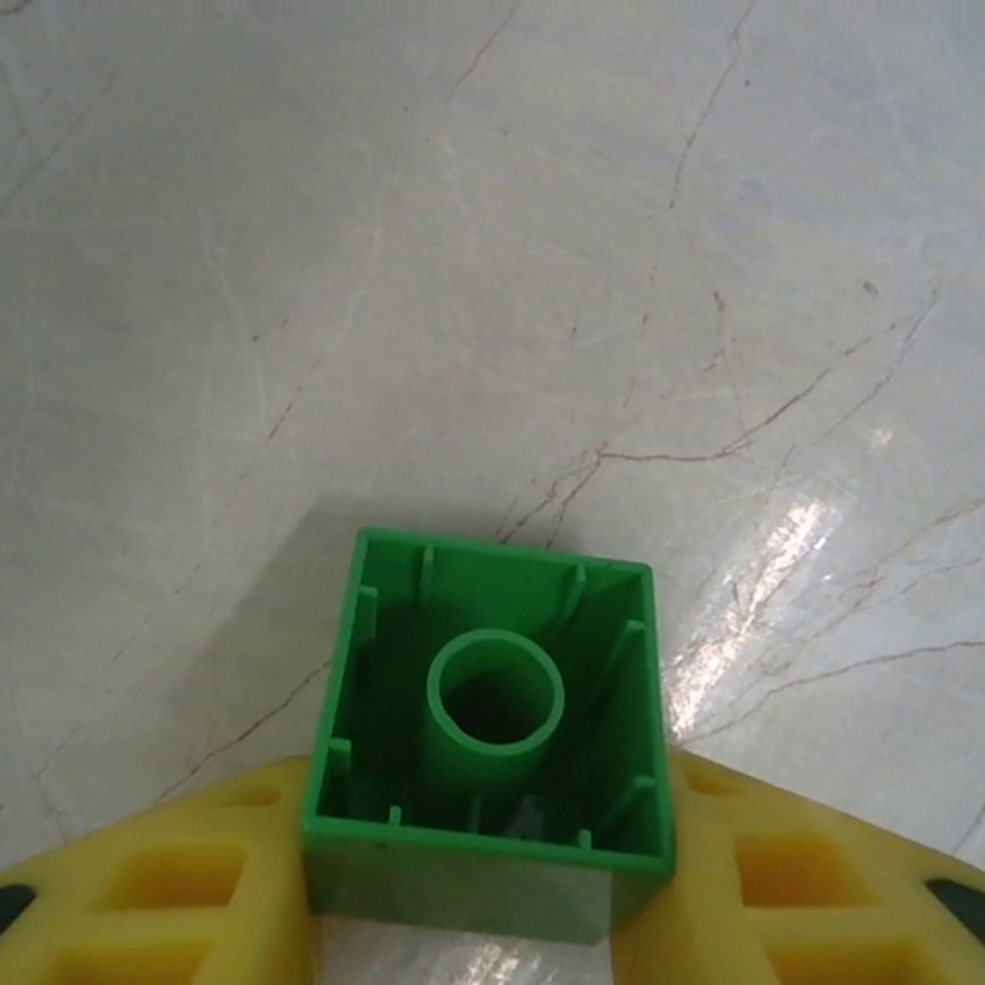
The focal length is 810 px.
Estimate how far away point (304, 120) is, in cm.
9.3
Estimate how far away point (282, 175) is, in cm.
9.3
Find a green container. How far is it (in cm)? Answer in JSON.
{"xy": [487, 789], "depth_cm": 8.3}
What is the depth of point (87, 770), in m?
0.094
